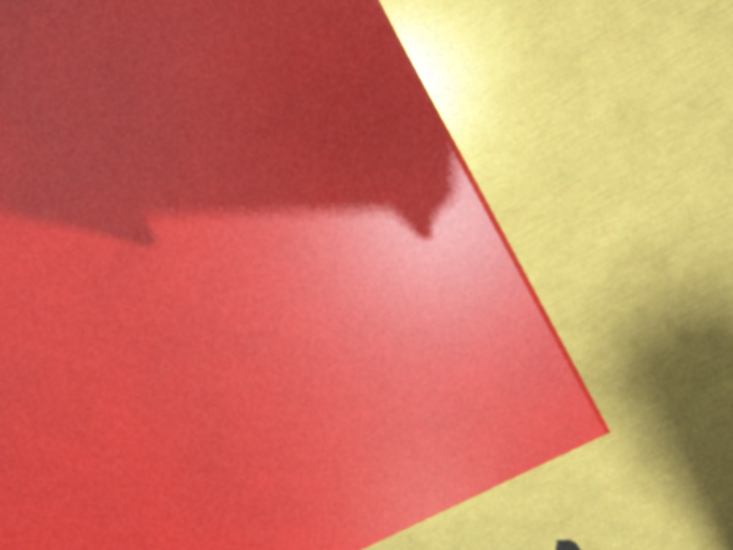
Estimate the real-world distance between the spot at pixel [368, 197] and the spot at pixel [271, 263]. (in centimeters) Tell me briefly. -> Around 3.8 centimeters.
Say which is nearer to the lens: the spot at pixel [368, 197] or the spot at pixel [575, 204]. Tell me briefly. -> The spot at pixel [368, 197] sits closer.
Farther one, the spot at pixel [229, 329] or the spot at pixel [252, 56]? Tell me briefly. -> That's the spot at pixel [229, 329].
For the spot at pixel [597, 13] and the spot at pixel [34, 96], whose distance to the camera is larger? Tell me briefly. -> It's the spot at pixel [597, 13].
